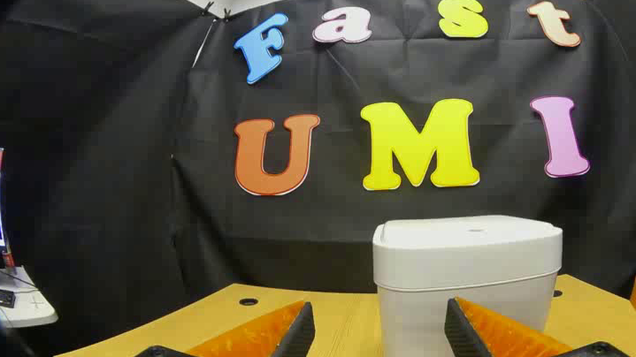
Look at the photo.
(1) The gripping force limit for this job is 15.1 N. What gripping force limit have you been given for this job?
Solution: The gripping force limit is 15.1 N.
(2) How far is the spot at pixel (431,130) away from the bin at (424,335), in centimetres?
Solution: Roughly 66.7 cm.
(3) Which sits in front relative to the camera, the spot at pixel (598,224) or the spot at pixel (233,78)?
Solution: It's the spot at pixel (598,224).
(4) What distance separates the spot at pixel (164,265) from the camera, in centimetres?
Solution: 78.1 cm from the camera.
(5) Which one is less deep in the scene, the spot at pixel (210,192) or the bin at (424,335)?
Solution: The bin at (424,335) is nearer.
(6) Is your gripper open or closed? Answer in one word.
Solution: Open
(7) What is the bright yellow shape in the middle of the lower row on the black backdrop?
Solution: A letter M
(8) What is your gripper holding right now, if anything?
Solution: Nothing
